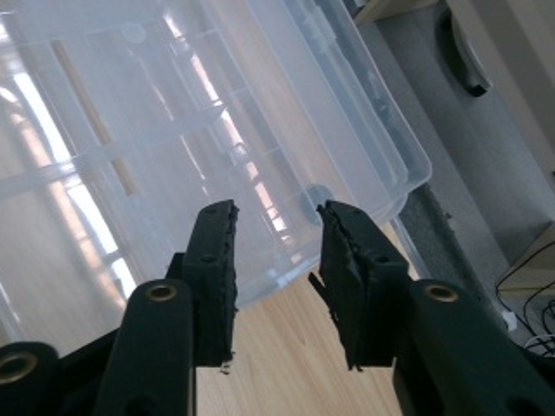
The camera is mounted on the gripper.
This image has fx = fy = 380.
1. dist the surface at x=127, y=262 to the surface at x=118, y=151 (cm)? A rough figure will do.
around 10 cm
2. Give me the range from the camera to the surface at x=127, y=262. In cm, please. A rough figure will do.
around 31 cm
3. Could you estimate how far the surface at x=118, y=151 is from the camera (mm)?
around 326 mm
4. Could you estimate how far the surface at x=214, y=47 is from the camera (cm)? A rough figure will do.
around 38 cm
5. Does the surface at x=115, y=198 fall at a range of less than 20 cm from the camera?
no
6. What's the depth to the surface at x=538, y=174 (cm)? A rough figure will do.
around 191 cm
